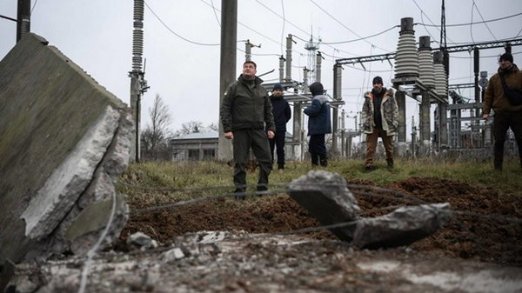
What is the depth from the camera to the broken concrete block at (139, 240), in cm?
366.4
